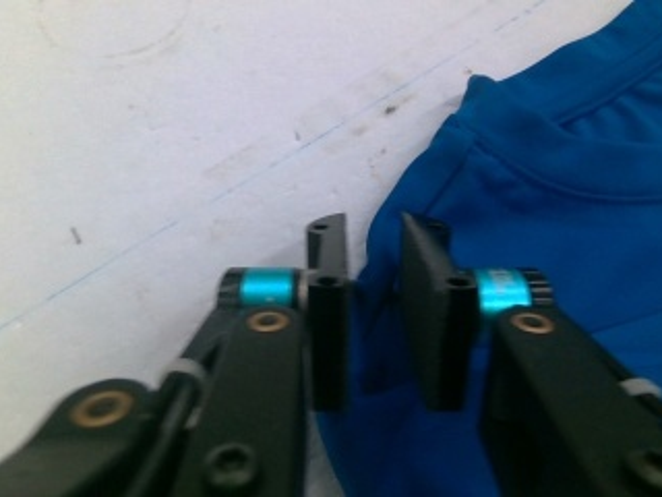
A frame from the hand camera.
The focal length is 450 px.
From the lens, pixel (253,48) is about 145 millimeters away.
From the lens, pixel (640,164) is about 124 millimeters away.
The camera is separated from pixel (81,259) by 114 millimeters.
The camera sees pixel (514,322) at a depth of 71 millimeters.
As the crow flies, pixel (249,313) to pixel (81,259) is 66 millimeters.
